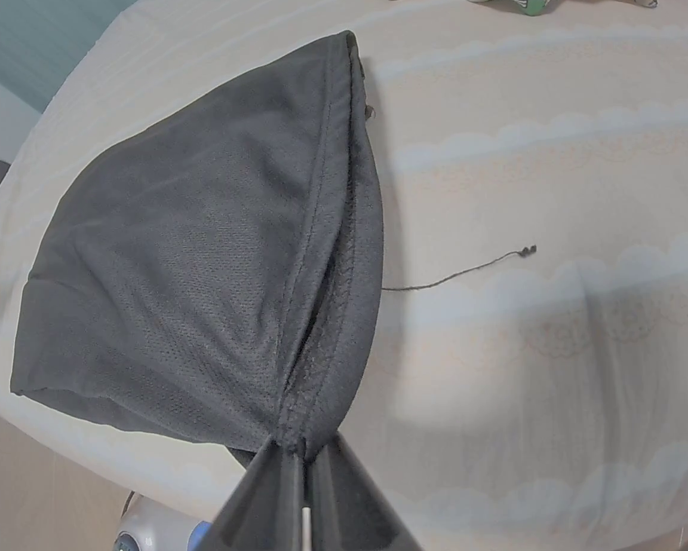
If I'm looking through this camera, how far away is the surface at (185, 48)?
Answer:
0.304 m.
If I'm looking through this camera, how far away is the surface at (239, 385)?
Answer:
0.111 m.
If I'm looking through this camera, how far away is the surface at (506, 176)?
Answer:
0.130 m.
If I'm looking through this camera, how far away is the surface at (500, 136)?
Answer:
0.137 m.
If I'm looking through this camera, how far away is the surface at (122, 264)?
Answer:
0.148 m.
If I'm looking through this camera, how far away is the surface at (488, 495)?
Answer:
0.091 m.
Looking at this photo, what's the depth of the surface at (301, 173)?
Answer:
Maybe 0.141 m.
